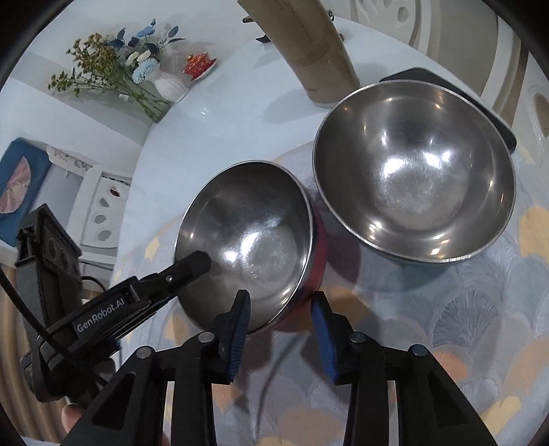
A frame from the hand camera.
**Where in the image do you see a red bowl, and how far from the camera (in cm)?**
250,233, 17.0 cm

